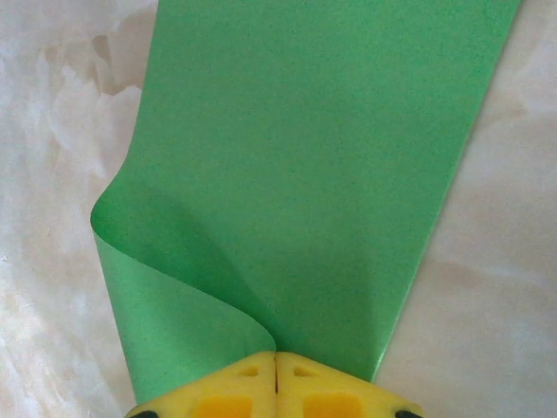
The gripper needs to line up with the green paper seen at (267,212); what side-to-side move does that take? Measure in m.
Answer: 0.002 metres to the left
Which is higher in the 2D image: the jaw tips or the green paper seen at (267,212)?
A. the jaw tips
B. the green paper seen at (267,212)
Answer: B
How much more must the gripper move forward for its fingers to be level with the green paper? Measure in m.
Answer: 0.018 metres
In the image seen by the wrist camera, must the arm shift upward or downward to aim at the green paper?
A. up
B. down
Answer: A
